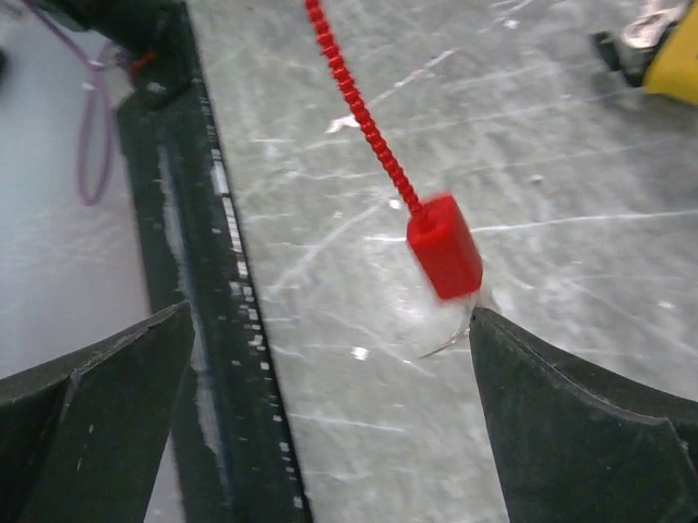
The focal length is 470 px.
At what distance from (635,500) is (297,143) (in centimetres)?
36.2

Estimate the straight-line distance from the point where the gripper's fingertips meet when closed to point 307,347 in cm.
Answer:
21.0

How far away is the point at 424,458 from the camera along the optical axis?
0.966 ft

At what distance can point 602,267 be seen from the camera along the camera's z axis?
10.38 inches

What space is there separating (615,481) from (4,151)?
31.97 inches

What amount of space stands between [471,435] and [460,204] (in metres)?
0.144

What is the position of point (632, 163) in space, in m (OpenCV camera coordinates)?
(0.159, -0.055, 0.265)

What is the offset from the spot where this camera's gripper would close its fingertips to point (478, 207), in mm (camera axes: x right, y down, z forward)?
(90, -53, 156)

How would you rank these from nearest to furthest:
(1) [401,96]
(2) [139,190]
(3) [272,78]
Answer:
(1) [401,96]
(3) [272,78]
(2) [139,190]

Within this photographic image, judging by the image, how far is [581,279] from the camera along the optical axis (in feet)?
0.878

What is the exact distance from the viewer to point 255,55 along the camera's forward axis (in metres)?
0.436

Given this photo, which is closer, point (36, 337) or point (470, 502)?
point (470, 502)

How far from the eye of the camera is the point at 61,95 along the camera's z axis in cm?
60.3

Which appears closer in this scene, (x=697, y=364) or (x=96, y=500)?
(x=96, y=500)

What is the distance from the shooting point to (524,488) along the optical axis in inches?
4.10

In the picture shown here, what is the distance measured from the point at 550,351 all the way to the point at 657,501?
1.77 inches

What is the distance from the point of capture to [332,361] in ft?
1.115

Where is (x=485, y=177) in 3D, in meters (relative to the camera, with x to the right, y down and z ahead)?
(0.088, -0.055, 0.306)

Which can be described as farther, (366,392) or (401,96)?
(401,96)

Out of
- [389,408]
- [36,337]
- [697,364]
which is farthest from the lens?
[36,337]

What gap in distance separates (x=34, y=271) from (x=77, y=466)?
1.894ft

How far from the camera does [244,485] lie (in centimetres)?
35.7

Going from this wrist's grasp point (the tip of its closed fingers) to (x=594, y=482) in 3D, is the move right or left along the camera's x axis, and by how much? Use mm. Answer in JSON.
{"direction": "right", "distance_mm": 45}

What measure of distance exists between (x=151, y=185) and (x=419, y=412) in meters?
0.344

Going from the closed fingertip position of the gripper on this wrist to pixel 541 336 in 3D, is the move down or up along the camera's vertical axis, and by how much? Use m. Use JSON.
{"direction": "down", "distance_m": 0.025}

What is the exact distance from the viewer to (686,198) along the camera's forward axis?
249mm

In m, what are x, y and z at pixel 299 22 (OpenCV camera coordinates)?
(-0.044, -0.211, 0.415)
